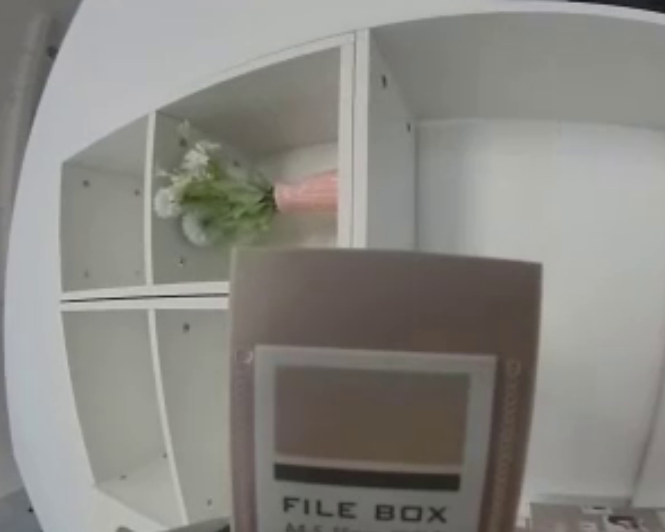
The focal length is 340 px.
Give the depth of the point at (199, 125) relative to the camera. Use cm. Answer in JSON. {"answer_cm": 55.1}
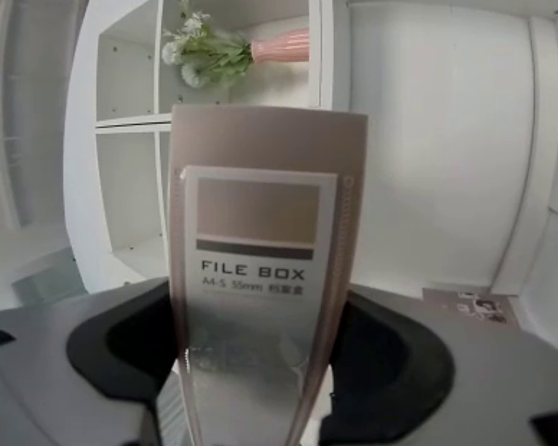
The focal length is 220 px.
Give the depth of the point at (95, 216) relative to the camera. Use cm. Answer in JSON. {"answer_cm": 123.4}
